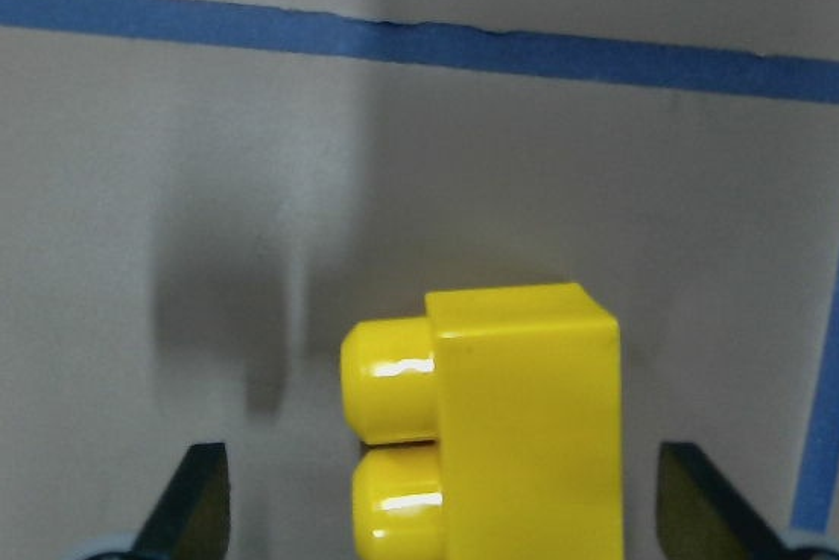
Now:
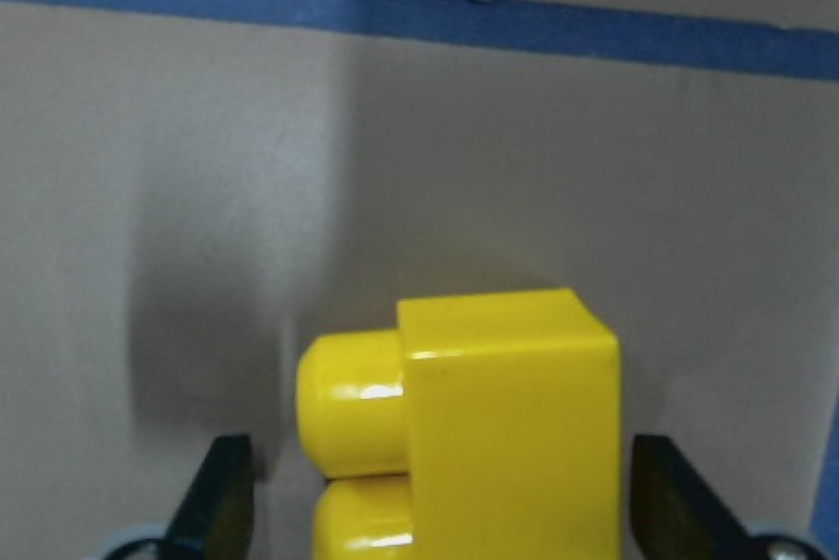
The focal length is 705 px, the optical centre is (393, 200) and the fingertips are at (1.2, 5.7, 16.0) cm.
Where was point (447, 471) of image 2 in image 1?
[472, 438]
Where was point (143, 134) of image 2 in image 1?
[205, 148]
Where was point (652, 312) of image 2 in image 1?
[649, 301]
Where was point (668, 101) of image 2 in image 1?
[661, 118]
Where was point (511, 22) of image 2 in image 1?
[524, 51]
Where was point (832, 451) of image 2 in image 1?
[813, 429]
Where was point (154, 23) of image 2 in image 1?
[217, 53]
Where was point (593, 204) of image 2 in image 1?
[596, 208]
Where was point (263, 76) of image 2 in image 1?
[310, 98]
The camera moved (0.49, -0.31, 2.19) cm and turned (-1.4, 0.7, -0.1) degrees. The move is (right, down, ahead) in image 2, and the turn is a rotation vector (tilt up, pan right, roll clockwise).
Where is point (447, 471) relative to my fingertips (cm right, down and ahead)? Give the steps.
In image 1: (472, 438)
Lens distortion: small
Corrected for the turn = (472, 438) rotated by (1.4, -0.7, 0.1) degrees = (462, 419)
Shift in y = 419 - 471 = -52 px
Pixels from centre = 419 - 200 = 219 px
Depth = (focal length × move down - pixels from centre × move ahead) / shift = (705 × (-0.31) - 219 × 2.19) / (-52) = (-218.55 - 479.61) / (-52) = -698.16 / (-52) = 13.4 cm
Right of the camera = (x - centre x) × depth / focal length = (447 - 393) × 13.4 / 705 = 1.0 cm
Down from the camera = (y - centre y) × depth / focal length = (471 - 200) × 13.4 / 705 = 5.2 cm
From the fingertips = (right, down, depth) - fingertips = (1.0, 5.2, 13.4) - (1.2, 5.7, 16.0) = (-0.2, -0.5, -2.6) cm
Between the fingers? maybe
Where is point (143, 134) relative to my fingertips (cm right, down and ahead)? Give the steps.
In image 1: (205, 148)
Lens distortion: small
Corrected for the turn = (205, 148) rotated by (1.4, -0.7, 0.1) degrees = (195, 130)
Shift in x = 195 - 143 = 52 px
Pixels from centre = 195 - 393 = -198 px
Depth = (focal length × move right - pixels from centre × move ahead) / shift = (705 × 0.49 - (-198) × 2.19) / 52 = (345.45 - (-433.62)) / 52 = 779.07 / 52 = 15.0 cm
Right of the camera = (x - centre x) × depth / focal length = (143 - 393) × 15.0 / 705 = -5.3 cm
Down from the camera = (y - centre y) × depth / focal length = (134 - 200) × 15.0 / 705 = -1.4 cm
From the fingertips = (right, down, depth) - fingertips = (-5.3, -1.4, 15.0) - (1.2, 5.7, 16.0) = (-6.5, -7.1, -1.0) cm
Between the fingers? no
